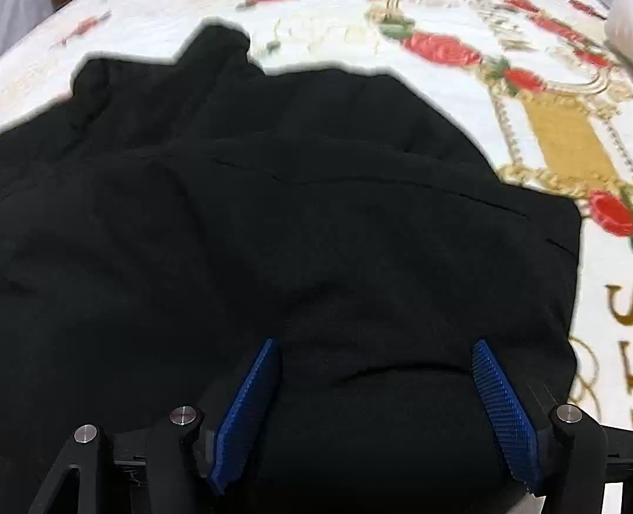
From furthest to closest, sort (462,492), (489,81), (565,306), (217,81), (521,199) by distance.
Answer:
(489,81), (217,81), (521,199), (565,306), (462,492)

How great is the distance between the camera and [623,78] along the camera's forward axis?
32.1cm

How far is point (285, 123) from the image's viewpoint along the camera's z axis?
201 mm

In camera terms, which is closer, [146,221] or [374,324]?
[374,324]

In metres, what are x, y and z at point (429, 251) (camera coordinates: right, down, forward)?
(0.039, -0.002, 0.121)

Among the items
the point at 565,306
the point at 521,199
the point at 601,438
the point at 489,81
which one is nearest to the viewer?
the point at 601,438

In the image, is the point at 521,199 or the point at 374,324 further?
the point at 521,199

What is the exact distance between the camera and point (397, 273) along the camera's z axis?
120 millimetres

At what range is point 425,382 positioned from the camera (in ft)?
0.345

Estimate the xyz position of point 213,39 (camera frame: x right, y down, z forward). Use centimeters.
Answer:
(-8.9, -17.0, 24.3)

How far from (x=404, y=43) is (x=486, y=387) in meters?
0.385

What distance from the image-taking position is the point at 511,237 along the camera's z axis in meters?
0.121

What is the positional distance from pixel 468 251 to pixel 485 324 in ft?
0.087

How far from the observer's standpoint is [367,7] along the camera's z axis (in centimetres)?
43.3

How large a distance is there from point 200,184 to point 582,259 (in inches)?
9.00

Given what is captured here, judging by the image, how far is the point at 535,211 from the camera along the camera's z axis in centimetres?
13.4

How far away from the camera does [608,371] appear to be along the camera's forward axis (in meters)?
0.148

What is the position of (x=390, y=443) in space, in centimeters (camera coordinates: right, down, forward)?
(1.9, 5.3, 9.2)

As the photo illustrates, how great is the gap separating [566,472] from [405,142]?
16.9cm

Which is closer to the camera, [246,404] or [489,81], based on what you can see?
[246,404]

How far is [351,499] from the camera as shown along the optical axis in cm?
8.5

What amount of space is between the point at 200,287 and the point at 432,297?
8.5 cm

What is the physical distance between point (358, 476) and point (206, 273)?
8.8 cm
